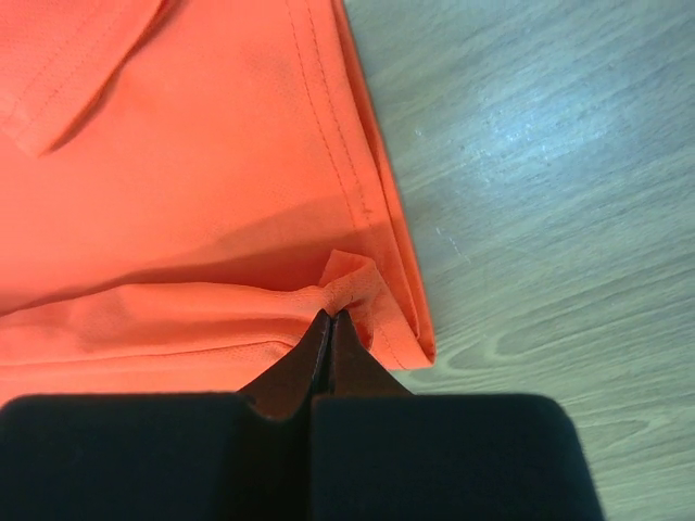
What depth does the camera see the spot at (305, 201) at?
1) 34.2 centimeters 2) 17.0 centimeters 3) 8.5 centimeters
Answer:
2) 17.0 centimeters
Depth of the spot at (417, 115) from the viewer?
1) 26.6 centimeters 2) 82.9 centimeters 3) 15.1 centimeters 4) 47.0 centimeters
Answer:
3) 15.1 centimeters
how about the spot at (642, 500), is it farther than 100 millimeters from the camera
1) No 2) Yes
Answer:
2) Yes
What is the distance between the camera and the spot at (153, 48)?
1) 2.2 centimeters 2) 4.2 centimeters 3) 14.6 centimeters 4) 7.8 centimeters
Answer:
3) 14.6 centimeters
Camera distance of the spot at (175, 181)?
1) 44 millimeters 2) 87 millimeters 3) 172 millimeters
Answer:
3) 172 millimeters
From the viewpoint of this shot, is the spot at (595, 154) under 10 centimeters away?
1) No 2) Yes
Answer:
1) No
